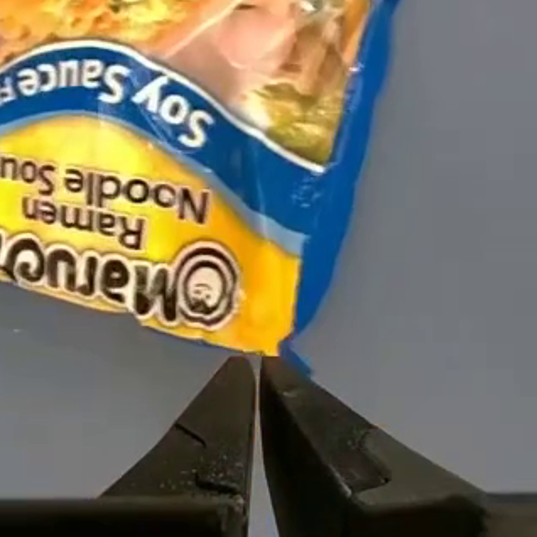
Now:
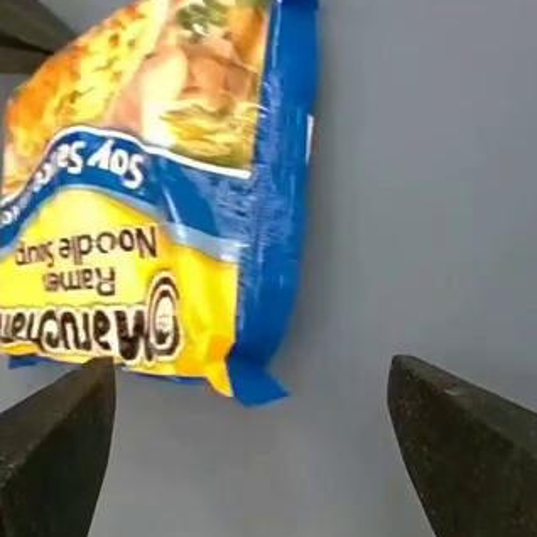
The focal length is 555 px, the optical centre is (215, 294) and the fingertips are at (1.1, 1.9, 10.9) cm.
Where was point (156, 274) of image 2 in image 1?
[199, 241]
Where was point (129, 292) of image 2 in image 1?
[157, 250]
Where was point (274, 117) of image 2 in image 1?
[351, 114]
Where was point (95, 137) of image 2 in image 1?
[143, 69]
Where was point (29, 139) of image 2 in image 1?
[10, 16]
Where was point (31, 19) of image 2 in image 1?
out of view
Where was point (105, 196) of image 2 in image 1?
[144, 140]
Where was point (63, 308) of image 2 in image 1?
[56, 244]
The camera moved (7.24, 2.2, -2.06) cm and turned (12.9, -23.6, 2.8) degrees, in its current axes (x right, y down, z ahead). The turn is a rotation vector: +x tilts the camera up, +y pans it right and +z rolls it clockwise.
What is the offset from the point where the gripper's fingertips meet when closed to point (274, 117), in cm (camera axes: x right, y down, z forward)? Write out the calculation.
Match in image 1: (351, 114)
Lens distortion: small
Without the rotation = (351, 114) rotated by (-12.9, 23.6, -2.8) degrees = (615, 210)
Disparity in x = 615 − 274 = 341 px
Pixels from centre = 615 − 215 = 400 px
Depth = (focal length × move right − pixels from centre × move ahead) / disparity = (555 × 7.24 − 400 × (-2.06)) / 341 = (4018.2 − (-824)) / 341 = 4842.2 / 341 = 14.2 cm
Right of the camera = (x − centre x) × depth / focal length = (274 − 215) × 14.2 / 555 = 1.5 cm
Down from the camera = (y − centre y) × depth / focal length = (117 − 294) × 14.2 / 555 = -4.5 cm
Offset = (right, down, depth) − fingertips = (1.5, -4.5, 14.2) − (1.1, 1.9, 10.9) = (0.4, -6.4, 3.3) cm
Would closing now pinch that exact spot? no
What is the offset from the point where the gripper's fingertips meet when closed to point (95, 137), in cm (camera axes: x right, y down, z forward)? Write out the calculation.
Match in image 1: (143, 69)
Lens distortion: small
Without the rotation = (143, 69) rotated by (-12.9, 23.6, -2.8) degrees = (367, 200)
Disparity in x = 367 − 95 = 272 px
Pixels from centre = 367 − 215 = 152 px
Depth = (focal length × move right − pixels from centre × move ahead) / disparity = (555 × 7.24 − 152 × (-2.06)) / 272 = (4018.2 − (-313.12)) / 272 = 4331.32 / 272 = 15.9 cm
Right of the camera = (x − centre x) × depth / focal length = (95 − 215) × 15.9 / 555 = -3.4 cm
Down from the camera = (y − centre y) × depth / focal length = (137 − 294) × 15.9 / 555 = -4.5 cm
Offset = (right, down, depth) − fingertips = (-3.4, -4.5, 15.9) − (1.1, 1.9, 10.9) = (-4.5, -6.4, 5.0) cm
Would closing now pinch that exact spot? no
